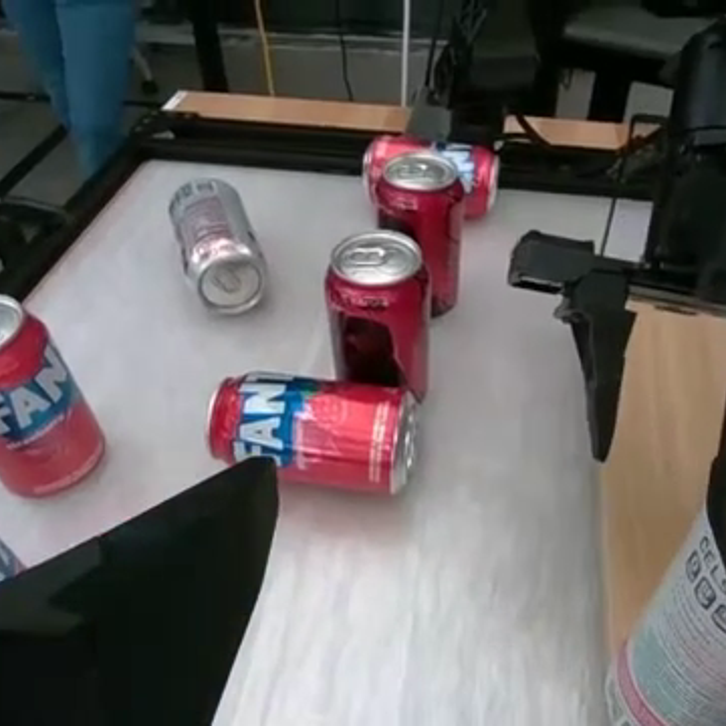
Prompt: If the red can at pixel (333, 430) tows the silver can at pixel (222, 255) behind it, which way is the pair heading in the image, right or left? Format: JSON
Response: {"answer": "right"}

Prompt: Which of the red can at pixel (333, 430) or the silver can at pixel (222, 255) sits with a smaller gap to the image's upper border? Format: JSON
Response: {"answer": "the silver can"}

